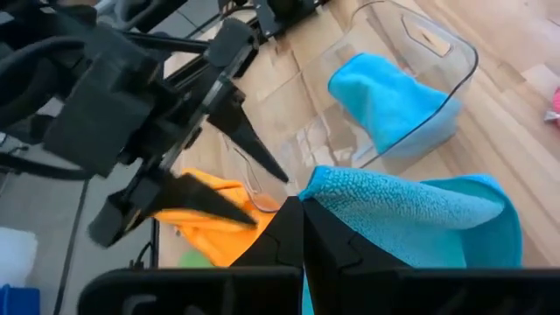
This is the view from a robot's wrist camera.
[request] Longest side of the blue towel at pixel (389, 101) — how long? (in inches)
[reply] 6.2
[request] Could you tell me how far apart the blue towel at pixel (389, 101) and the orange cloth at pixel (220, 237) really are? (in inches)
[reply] 11.5
